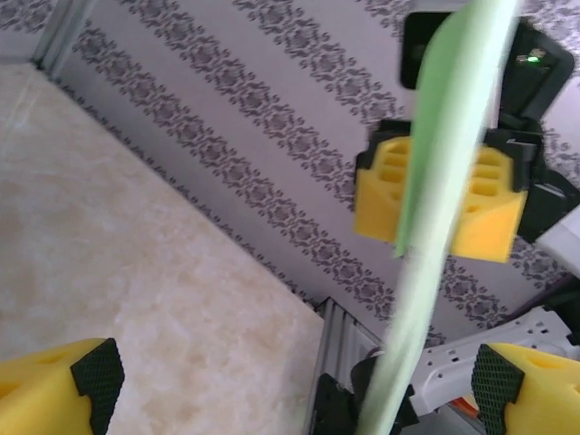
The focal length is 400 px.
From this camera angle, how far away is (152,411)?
0.405m

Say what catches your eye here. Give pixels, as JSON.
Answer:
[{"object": "paper", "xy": [452, 172]}]

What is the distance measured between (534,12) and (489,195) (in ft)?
1.937

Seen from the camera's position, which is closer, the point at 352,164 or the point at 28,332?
the point at 28,332

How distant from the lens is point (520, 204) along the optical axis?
0.543 ft

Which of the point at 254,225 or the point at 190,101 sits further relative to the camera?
the point at 254,225

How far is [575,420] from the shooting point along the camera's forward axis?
6.1 centimetres

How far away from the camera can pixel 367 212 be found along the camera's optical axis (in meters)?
0.185

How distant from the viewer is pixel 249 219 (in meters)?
0.802

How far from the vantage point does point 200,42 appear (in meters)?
0.705

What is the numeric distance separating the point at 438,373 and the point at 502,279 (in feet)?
1.229

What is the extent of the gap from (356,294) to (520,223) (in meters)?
0.531

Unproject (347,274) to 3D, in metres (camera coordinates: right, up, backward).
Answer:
(0.116, -0.115, -0.801)

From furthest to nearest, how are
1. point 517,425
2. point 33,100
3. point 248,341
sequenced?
point 33,100 → point 248,341 → point 517,425

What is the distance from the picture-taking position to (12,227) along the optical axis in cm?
44.6

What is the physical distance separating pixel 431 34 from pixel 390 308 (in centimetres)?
68.5

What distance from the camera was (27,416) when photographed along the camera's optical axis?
0.211ft

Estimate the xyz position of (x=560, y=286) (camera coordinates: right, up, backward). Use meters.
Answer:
(0.503, -0.128, -0.720)
